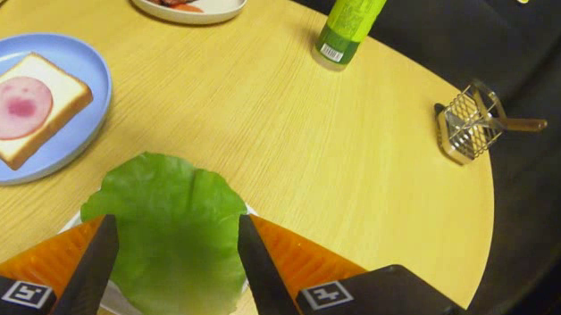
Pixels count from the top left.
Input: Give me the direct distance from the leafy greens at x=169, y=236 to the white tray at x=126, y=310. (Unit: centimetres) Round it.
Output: Just about 7 cm.
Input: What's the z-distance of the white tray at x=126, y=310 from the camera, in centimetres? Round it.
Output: That's 15 cm.
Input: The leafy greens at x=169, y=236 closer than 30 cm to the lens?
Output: Yes
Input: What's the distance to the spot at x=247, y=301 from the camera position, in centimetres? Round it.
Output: I'd estimate 21 cm.
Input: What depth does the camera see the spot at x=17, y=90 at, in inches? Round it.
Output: About 7 in.
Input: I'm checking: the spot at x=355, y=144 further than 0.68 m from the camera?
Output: No
